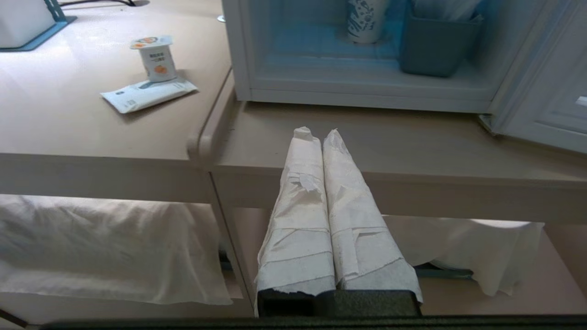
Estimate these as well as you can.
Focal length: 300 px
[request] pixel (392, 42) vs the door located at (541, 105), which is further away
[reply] Pixel (392, 42) is farther.
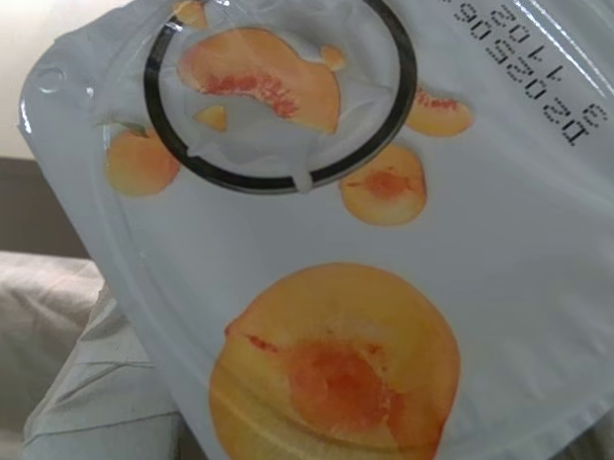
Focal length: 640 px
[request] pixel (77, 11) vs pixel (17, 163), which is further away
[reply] Pixel (77, 11) is farther.
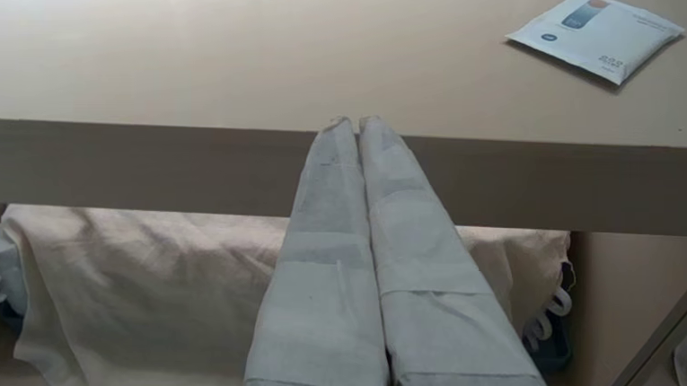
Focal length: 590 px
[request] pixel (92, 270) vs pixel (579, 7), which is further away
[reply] Pixel (92, 270) is farther.
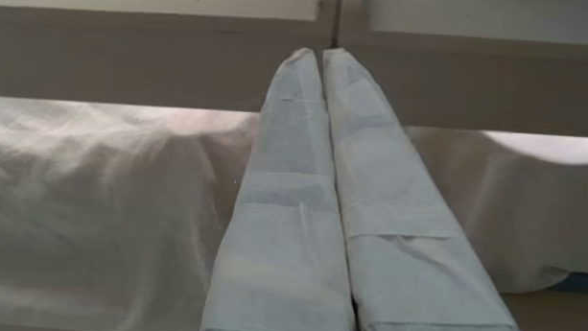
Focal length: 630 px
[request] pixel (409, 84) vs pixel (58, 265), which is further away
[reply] Pixel (58, 265) is farther.
